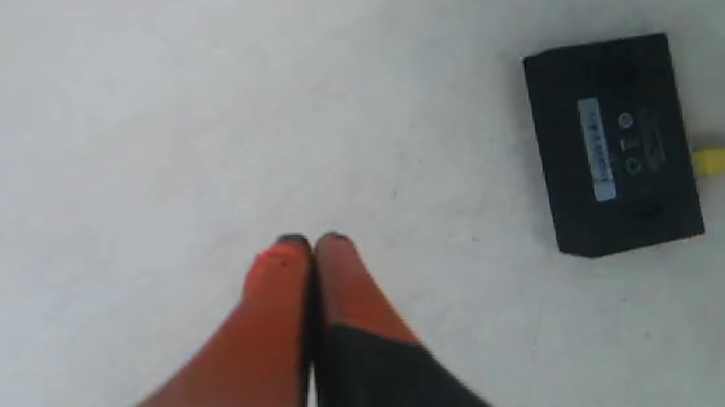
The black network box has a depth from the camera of 248mm.
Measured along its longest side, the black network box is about 81mm.
